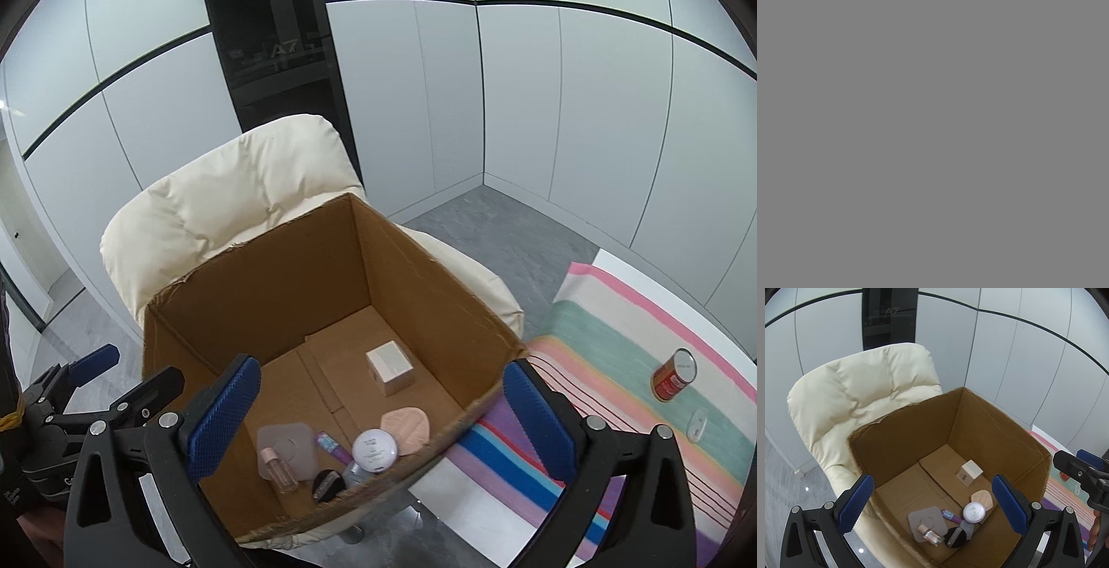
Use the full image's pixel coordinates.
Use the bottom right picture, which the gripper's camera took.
Could you estimate how far the open cardboard box at [979, 417] is from the camera?
34.9 centimetres

Measure the straight-line distance from the small white carton at [969, 471] to the open cardboard box at [979, 417].
14.6 centimetres

Give the 3D distance separating the point at [858, 417] and the purple tube at [951, 516].
38.1 centimetres

depth of the small white carton at [969, 471]
35.6 centimetres

depth of the cream padded chair at [859, 399]
36.8 centimetres

The point at [996, 438]: less than 24 centimetres from camera? Write 1 for yes and 0 for no.
0

Is the purple tube at [951, 516] in front of the black puff at [956, 537], as seen from the camera? Write 1 for yes and 0 for no.
0

